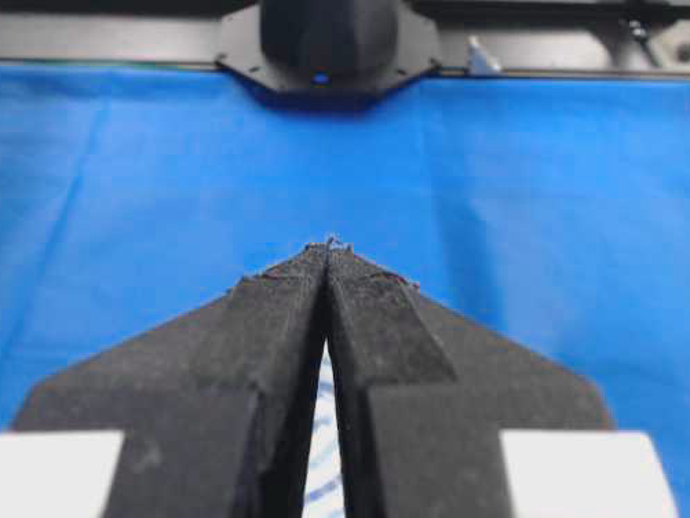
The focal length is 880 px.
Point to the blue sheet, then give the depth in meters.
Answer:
[99, 188], 0.670 meters

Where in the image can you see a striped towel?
[325,464]

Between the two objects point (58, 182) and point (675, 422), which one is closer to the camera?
point (675, 422)

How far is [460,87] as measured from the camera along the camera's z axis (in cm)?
79.8

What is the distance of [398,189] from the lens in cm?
68.0

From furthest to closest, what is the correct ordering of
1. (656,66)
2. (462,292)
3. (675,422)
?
(656,66)
(462,292)
(675,422)

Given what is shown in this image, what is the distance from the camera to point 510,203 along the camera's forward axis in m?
0.675

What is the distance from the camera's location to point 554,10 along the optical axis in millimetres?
964

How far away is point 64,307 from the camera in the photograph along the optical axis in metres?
0.123

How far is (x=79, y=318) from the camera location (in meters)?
0.127

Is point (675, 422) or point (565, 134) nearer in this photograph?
point (675, 422)

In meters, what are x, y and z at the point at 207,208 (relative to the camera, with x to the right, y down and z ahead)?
(-0.103, -0.038, 0.654)

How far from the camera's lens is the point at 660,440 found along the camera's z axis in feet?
0.332

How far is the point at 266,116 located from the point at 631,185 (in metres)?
0.307

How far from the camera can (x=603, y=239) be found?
0.640 meters

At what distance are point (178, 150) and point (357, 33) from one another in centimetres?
18.9

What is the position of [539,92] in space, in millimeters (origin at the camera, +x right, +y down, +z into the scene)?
(175, -150, 792)

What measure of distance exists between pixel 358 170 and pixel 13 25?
438 millimetres

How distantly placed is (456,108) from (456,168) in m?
0.090
